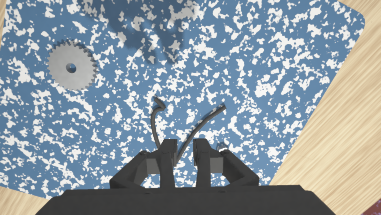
<question>Estimate the camera's range to the gear at [64, 70].
Options: 11.9 inches | 8.2 inches</question>
<answer>8.2 inches</answer>
<question>distance camera the spot at pixel [324, 108]
Options: 5.6 inches | 9.6 inches</question>
<answer>9.6 inches</answer>
<question>What is the distance between the camera and the spot at pixel [242, 9]?
Options: 8.0 inches | 16.3 inches</question>
<answer>8.0 inches</answer>
<question>Quick sanity check: the spot at pixel [136, 105] more than 20 inches out from the camera?
Options: No | Yes</question>
<answer>No</answer>
